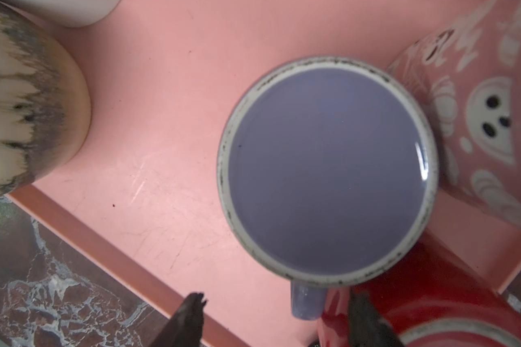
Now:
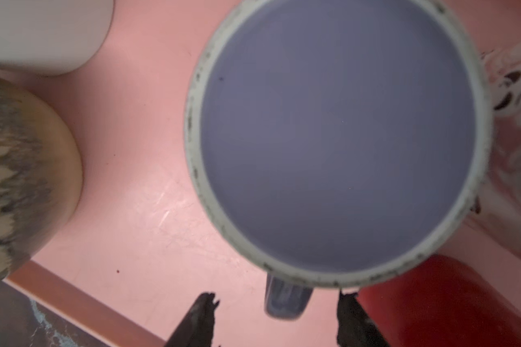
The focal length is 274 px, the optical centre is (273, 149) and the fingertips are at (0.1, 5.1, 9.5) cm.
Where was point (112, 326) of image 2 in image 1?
[106, 254]
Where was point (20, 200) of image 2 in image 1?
[40, 115]
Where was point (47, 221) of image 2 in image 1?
[59, 142]
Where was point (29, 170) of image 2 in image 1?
[49, 93]
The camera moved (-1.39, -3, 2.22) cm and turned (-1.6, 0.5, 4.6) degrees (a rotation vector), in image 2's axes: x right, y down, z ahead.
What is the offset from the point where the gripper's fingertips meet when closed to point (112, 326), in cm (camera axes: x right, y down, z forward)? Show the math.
Same point in image 1: (106, 254)
Lens distortion: small
With the camera's turn undone = (106, 254) rotated by (1.6, -0.5, -4.6) degrees = (113, 259)
Shift in y = 259 - 326 = -67 px
Pixels from centre = 259 - 149 = 110 px
Depth = (focal length * move down - pixels from centre * move ahead) / shift = (274 * (-3) - 110 * 2.22) / (-67) = (-822 - 244.2) / (-67) = -1066.2 / (-67) = 15.9 cm
Right of the camera: about -9.3 cm
Down from the camera: about 9.5 cm
From the fingertips = (right, down, depth) - fingertips = (-9.3, 9.5, 15.9) - (0.1, 5.1, 9.5) = (-9.4, 4.4, 6.4) cm
Would closing now pinch that exact spot? no
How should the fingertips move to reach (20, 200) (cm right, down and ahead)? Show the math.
Same point in image 1: (40, 115)
Lens distortion: small, but non-square pixels can throw off triangulation
Depth: about 11.4 cm
Right of the camera = (x - centre x) * depth / focal length = (20 - 273) * 11.4 / 274 = -10.5 cm
Down from the camera = (y - centre y) * depth / focal length = (200 - 149) * 11.4 / 274 = 2.1 cm
From the fingertips = (right, down, depth) - fingertips = (-10.5, 2.1, 11.4) - (0.1, 5.1, 9.5) = (-10.6, -3.0, 1.9) cm
Would closing now pinch that exact spot? no
